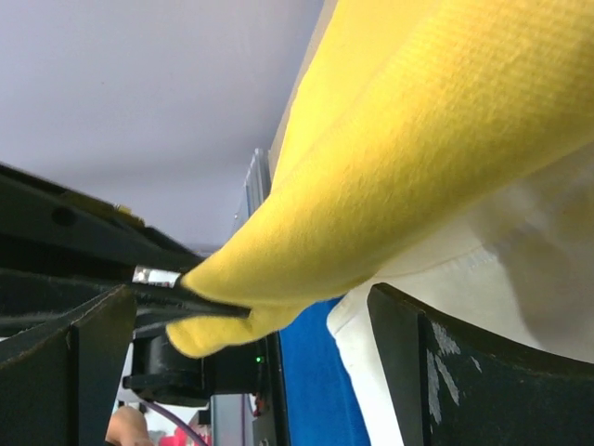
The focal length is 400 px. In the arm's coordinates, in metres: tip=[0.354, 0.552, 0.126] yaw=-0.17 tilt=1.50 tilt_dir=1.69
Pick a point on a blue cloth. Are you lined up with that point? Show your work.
Blue cloth: at (325, 417)
Going straight down, the gripper lands at: (463, 340)
Offset right in the picture ≈ -0.166 m
Offset up in the picture ≈ -0.012 m
Picture right, in the arm's axes = (cos(yaw), sin(yaw)) = (cos(-0.17), sin(-0.17)) = (0.986, -0.169)
Picture up, in the arm's axes = (-sin(yaw), cos(yaw)) = (0.169, 0.986)
Move = offset right × picture right + offset up × picture up = -0.166 × (0.986, -0.169) + (-0.012) × (0.169, 0.986) = (-0.166, 0.016) m
Goal = tip + move = (0.354, 0.552) + (-0.166, 0.016) = (0.188, 0.568) m
Length of the move = √((-0.166)² + 0.016²) = 0.167 m
Lined up (within 0.02 m)? 0.167 ≥ 0.02, so no
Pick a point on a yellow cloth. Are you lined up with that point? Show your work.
Yellow cloth: at (457, 90)
Going straight down, the gripper lands at: (463, 340)
Offset right in the picture ≈ 0.094 m
Offset up in the picture ≈ 0.023 m
Picture right, in the arm's axes = (cos(yaw), sin(yaw)) = (cos(-0.17), sin(-0.17)) = (0.986, -0.169)
Picture up, in the arm's axes = (-sin(yaw), cos(yaw)) = (0.169, 0.986)
Move = offset right × picture right + offset up × picture up = 0.094 × (0.986, -0.169) + 0.023 × (0.169, 0.986) = (0.097, 0.007) m
Goal = tip + move = (0.354, 0.552) + (0.097, 0.007) = (0.451, 0.559) m
Length of the move = √(0.097² + 0.007²) = 0.097 m
Lined up (within 0.02 m)? 0.097 ≥ 0.02, so no
